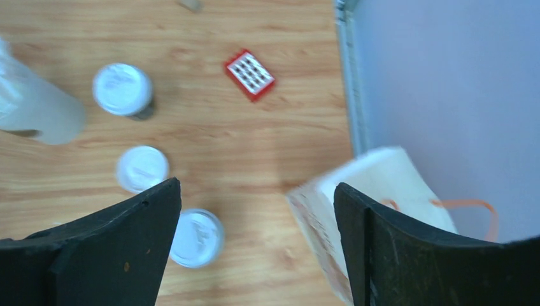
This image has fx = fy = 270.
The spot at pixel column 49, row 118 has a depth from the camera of 45 centimeters.
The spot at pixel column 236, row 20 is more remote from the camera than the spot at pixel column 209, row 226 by 19 centimeters.
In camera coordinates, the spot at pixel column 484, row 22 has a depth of 33 centimeters.
